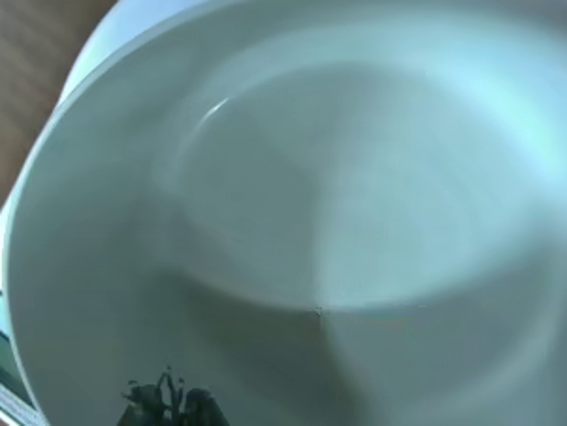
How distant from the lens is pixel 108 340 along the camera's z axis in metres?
0.147

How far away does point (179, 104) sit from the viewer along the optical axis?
0.141 metres

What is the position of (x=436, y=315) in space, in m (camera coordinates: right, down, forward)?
(0.036, 0.025, 0.159)

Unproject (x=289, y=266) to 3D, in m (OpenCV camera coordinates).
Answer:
(0.001, 0.014, 0.162)

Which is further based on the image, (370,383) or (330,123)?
(370,383)

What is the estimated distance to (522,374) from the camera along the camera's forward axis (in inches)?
6.05

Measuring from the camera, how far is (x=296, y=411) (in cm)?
16.7

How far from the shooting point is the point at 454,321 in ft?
0.519

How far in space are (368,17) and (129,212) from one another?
7.2cm

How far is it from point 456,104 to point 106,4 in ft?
0.333

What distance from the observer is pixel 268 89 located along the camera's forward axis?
14.3 cm

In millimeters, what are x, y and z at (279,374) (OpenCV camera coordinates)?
(-2, 43, 168)

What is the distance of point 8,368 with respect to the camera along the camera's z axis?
0.207 m

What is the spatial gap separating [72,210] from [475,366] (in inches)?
4.07

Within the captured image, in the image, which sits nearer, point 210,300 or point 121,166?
point 121,166

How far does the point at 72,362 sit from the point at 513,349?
10.3cm

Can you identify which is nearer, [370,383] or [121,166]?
[121,166]

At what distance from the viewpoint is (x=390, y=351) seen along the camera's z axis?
0.164 m

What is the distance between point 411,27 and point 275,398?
0.099 m

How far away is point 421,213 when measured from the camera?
0.498 ft

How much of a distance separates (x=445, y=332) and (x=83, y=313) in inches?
3.48
